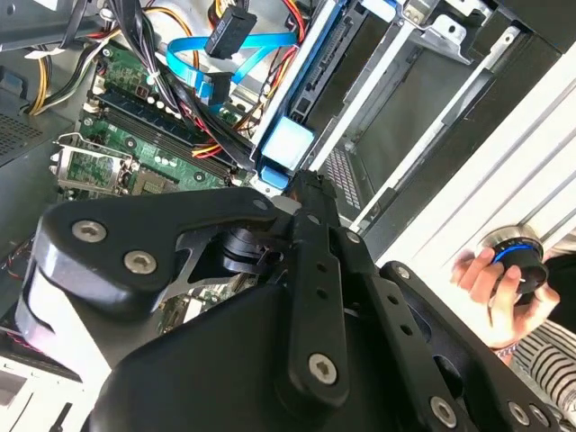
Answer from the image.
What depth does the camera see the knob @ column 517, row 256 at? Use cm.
39.2
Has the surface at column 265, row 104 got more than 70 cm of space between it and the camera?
no
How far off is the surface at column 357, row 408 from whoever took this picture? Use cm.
6.6
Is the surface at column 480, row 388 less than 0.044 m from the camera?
no
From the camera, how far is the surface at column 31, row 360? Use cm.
30.5
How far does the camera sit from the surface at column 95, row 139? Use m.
0.347
